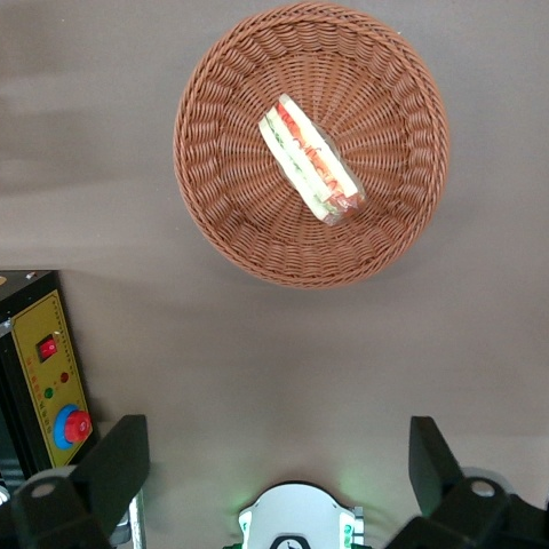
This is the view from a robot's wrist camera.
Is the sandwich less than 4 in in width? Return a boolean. true
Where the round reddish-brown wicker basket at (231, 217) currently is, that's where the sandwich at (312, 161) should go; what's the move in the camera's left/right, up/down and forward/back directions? left by 3.8 in, down by 1.6 in, forward by 3.9 in
